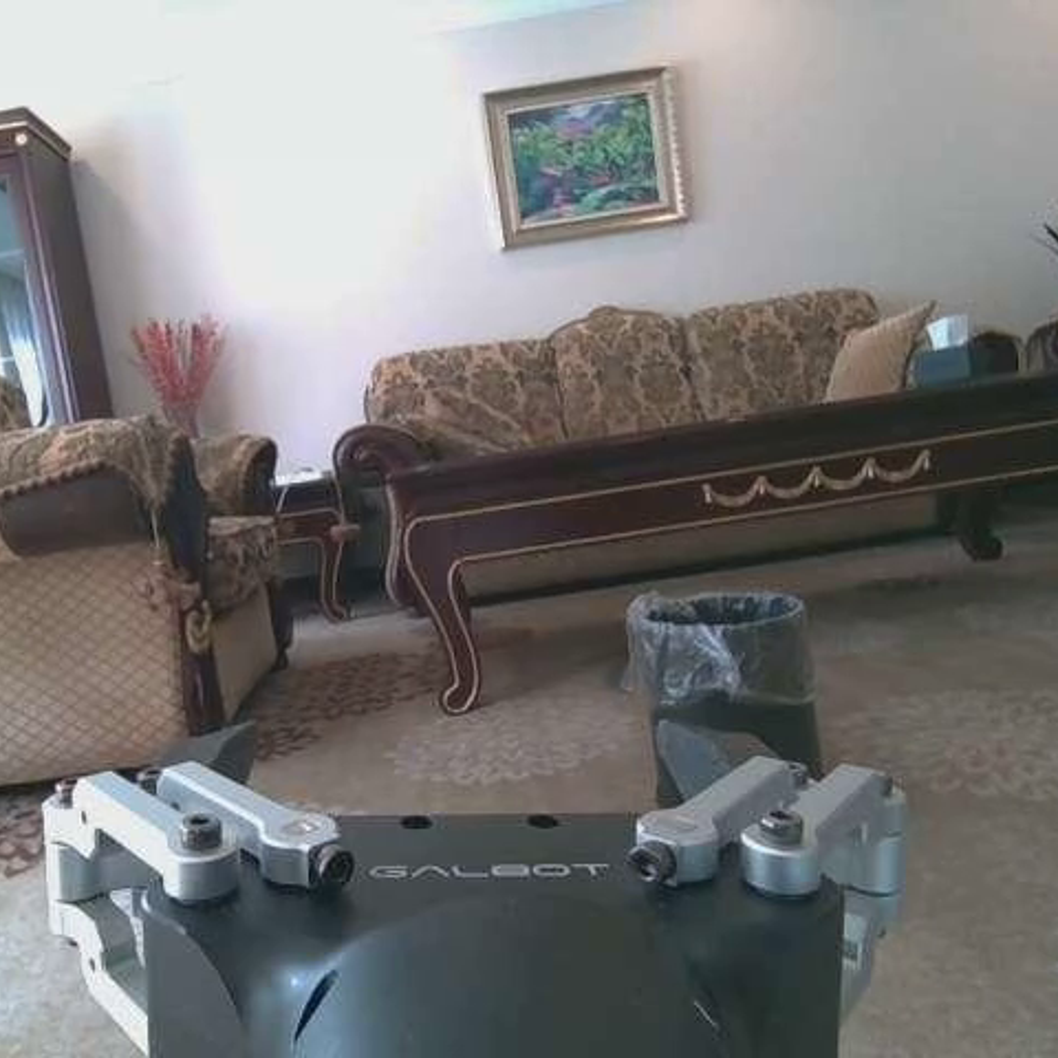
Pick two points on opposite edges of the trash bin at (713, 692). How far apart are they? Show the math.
Real size ≈ 19.9 cm
Edge pixels: (649, 700), (811, 682)
Size in pixels = √((811 - 649)² + (700 - 682)²) = 163 px
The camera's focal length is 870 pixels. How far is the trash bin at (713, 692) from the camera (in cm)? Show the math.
Distance from the camera = focal length · real size / size in pixels = 870 · 19.9 / 163 = 106.2 cm
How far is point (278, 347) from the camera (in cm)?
375.5
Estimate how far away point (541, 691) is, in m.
1.840
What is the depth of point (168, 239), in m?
3.713
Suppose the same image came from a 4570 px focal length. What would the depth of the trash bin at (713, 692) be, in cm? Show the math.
Distance from the camera = focal length · real size / size in pixels = 4570 · 19.9 / 163 = 557.9 cm
